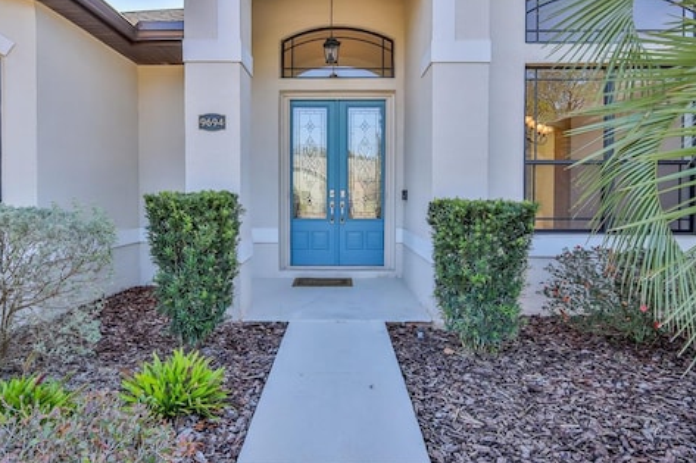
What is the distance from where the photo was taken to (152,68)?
6.69 meters

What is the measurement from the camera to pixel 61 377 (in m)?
3.58

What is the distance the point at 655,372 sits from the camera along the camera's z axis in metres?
3.81

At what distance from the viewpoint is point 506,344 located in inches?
169

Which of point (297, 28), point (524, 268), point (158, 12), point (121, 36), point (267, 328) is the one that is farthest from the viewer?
point (158, 12)

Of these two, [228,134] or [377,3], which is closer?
[228,134]

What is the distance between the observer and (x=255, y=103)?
22.3ft

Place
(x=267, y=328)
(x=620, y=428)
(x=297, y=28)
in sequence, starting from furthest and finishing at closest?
1. (x=297, y=28)
2. (x=267, y=328)
3. (x=620, y=428)

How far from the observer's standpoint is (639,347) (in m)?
4.33

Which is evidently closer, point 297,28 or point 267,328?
point 267,328

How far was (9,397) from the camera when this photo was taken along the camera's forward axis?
2.67 meters

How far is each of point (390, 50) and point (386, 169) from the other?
191 cm

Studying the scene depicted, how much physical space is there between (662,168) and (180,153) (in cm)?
671

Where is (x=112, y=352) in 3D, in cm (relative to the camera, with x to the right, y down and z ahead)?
(-219, 112, 413)

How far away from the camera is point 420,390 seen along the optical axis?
3437mm

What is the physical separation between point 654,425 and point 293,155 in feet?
18.4

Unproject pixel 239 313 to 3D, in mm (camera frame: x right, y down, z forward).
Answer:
(-1227, 923, 4989)

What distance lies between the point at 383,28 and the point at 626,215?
16.6 feet

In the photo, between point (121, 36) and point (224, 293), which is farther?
point (121, 36)

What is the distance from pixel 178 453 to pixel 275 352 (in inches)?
91.9

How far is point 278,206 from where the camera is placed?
6.97m

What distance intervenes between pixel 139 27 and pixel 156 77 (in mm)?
1028

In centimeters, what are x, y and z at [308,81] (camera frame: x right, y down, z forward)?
(-62, -236, 679)
